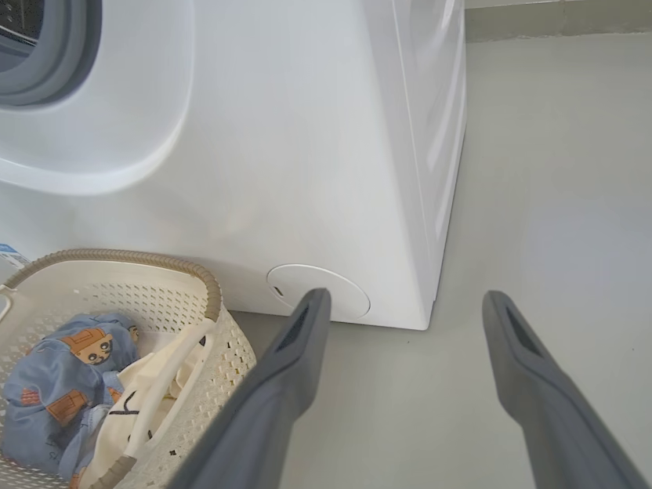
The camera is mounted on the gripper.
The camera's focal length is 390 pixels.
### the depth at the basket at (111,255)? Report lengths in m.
Its depth is about 0.431 m.

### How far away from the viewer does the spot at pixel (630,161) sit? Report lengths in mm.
It's roughly 462 mm from the lens.

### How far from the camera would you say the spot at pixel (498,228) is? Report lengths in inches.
Close to 18.2 in.

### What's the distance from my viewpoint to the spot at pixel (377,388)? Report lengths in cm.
Approximately 38.6 cm.

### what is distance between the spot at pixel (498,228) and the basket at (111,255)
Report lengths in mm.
The distance is about 442 mm.

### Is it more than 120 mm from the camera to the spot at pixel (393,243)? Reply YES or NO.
YES

